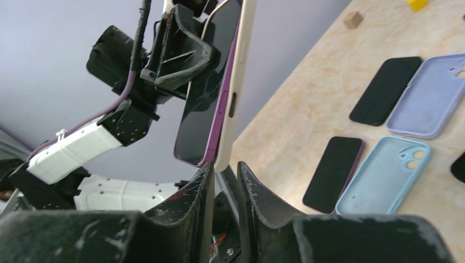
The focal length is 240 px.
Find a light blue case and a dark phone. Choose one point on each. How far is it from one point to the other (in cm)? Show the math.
Light blue case: at (385, 178), depth ≈ 35.2 cm
Dark phone: at (383, 92), depth ≈ 43.3 cm
Gap in the image plane ≈ 15.1 cm
Depth gap = 43.3 - 35.2 = 8.1 cm
Distance = √(gap in the image plane² + depth gap²) = √(15.1² + 8.1²) = 17.1 cm
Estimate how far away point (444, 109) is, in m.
0.342
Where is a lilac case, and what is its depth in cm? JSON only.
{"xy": [431, 97], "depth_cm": 36.5}
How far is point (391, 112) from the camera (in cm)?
40.6
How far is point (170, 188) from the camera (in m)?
0.503
